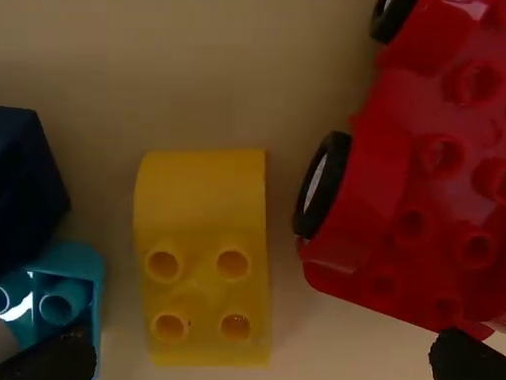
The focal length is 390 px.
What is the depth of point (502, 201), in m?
0.084
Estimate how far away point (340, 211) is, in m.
0.081
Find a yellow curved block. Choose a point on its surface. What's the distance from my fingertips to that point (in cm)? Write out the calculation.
Where the fingertips would meet: at (260, 346), depth ≈ 9.5 cm
Yellow curved block: at (200, 199), depth ≈ 9.2 cm
Forward = object depth - fingertip depth = 9.2 - 9.5 = -0.3 cm
Right of the fingertips ≈ -1.4 cm
Down from the fingertips ≈ -3.6 cm
Distance = sqrt(forward^2 + right^2 + down^2) = sqrt((-0.3)^2 + (-1.4)^2 + (-3.6)^2) = 3.9 cm
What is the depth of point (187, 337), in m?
0.097
